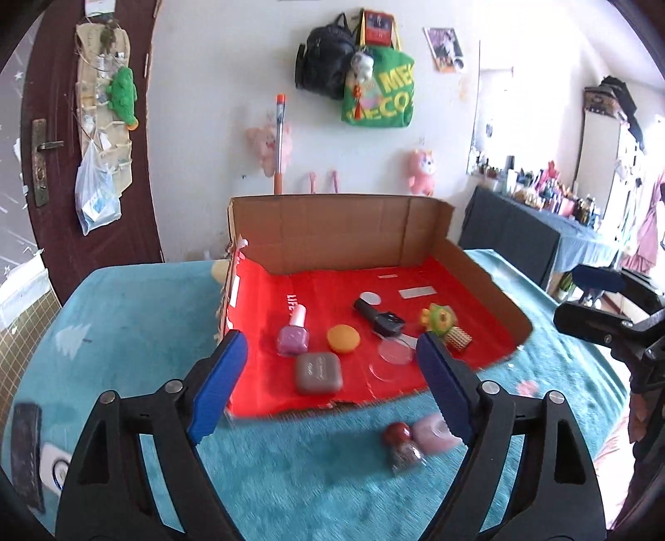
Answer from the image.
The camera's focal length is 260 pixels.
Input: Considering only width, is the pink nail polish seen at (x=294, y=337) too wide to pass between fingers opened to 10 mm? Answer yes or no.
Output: Yes.
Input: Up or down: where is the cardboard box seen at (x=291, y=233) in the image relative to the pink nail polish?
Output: up
